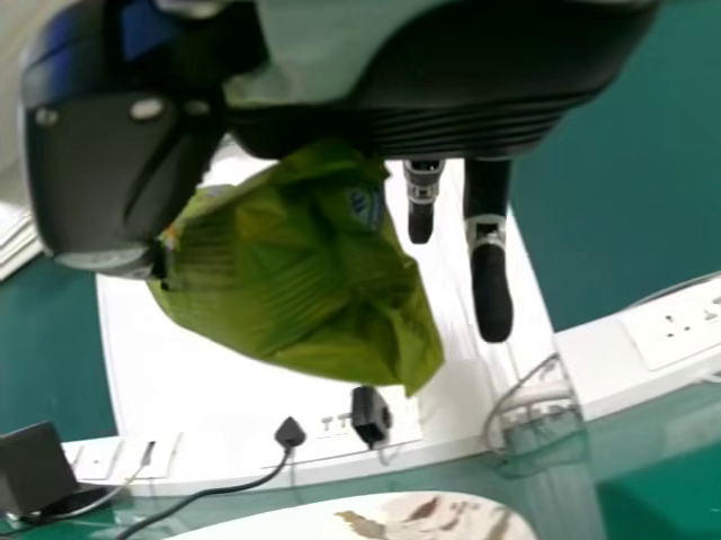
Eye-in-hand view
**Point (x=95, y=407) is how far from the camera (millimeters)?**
Approximately 718 millimeters

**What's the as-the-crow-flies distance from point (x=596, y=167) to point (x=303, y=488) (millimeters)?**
Approximately 566 millimeters

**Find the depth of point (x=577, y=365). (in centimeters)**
Approximately 44.9 centimeters

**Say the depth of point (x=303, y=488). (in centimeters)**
Approximately 47.8 centimeters

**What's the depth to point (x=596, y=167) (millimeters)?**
Approximately 526 millimeters

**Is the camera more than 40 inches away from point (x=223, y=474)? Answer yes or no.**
No

